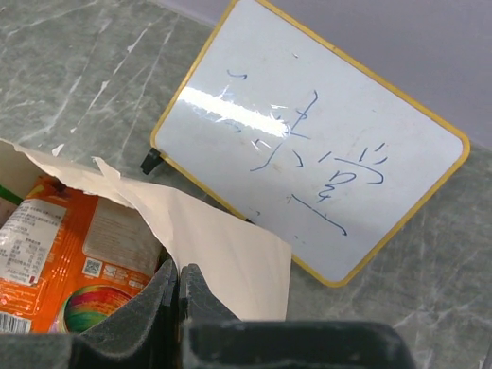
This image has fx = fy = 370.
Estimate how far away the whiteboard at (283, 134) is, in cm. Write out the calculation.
Actual size ≈ 29.7 cm
Edges: (190, 71), (408, 218)
Size in the image = sqrt((408 - 190)^2 + (218 - 71)^2) = 263 px
Depth = focal length * actual size / size in the image = 370 * 29.7 / 263 = 41.8 cm
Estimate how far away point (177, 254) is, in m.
0.178
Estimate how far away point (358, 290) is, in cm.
45.8
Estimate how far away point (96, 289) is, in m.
0.251
